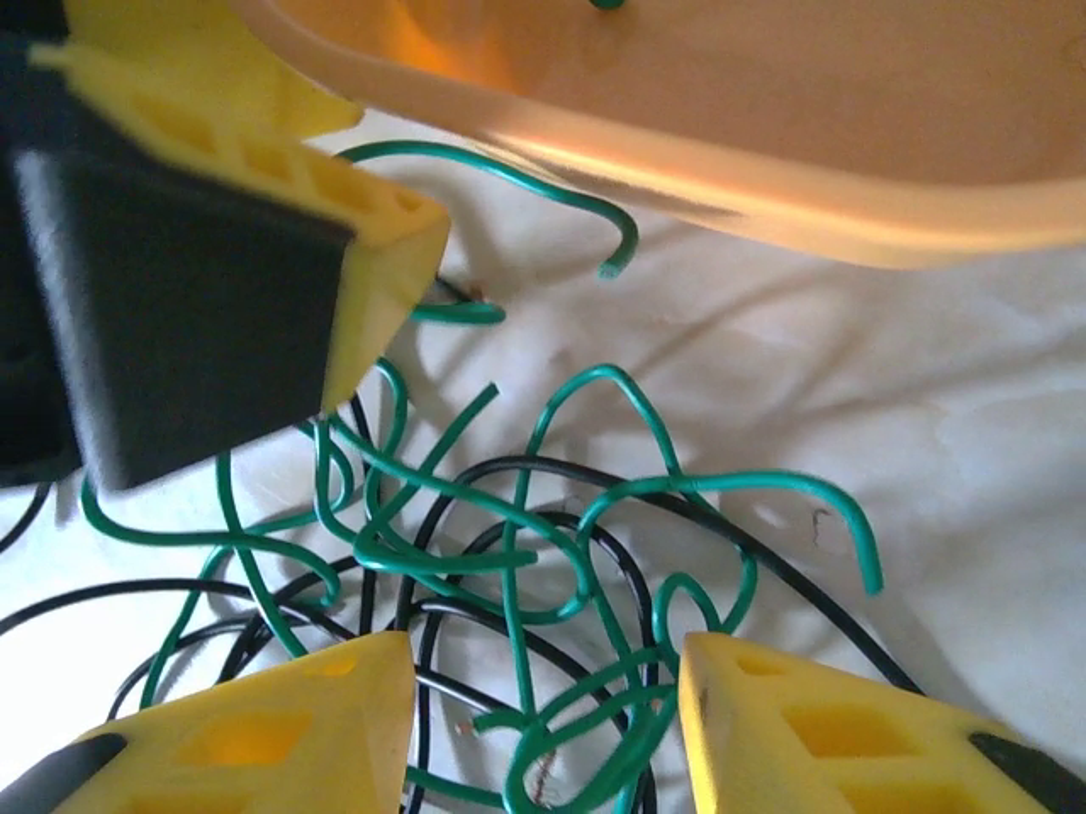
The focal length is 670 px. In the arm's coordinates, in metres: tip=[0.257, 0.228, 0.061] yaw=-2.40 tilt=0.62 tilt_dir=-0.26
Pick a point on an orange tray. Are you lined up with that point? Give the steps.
Orange tray: pixel (866, 131)
Spot straight below the gripper: (627, 598)
Offset right in the picture ≈ 0.048 m
Offset up in the picture ≈ 0.091 m
Picture right, in the arm's axes = (cos(yaw), sin(yaw)) = (cos(-2.40), sin(-2.40)) = (-0.737, -0.675)
Picture up, in the arm's axes = (-sin(yaw), cos(yaw)) = (0.675, -0.737)
Move = offset right × picture right + offset up × picture up = 0.048 × (-0.737, -0.675) + 0.091 × (0.675, -0.737) = (0.026, -0.099) m
Goal = tip + move = (0.257, 0.228) + (0.026, -0.099) = (0.283, 0.129) m
Distance to move = √(0.026² + (-0.099)²) = 0.102 m
Lined up (within 0.02 m)? 0.102 ≥ 0.02, so no
